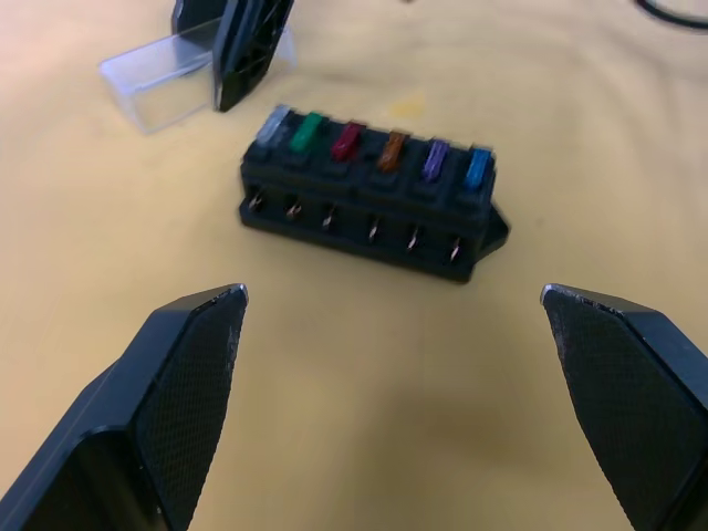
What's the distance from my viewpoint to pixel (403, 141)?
Close to 6.6in.
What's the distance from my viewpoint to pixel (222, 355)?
Close to 3.4in.
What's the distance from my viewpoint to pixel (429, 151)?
Close to 6.5in.
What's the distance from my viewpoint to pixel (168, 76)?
Close to 8.4in.
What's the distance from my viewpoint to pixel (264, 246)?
Close to 7.0in.
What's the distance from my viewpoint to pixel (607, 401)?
Close to 3.1in.
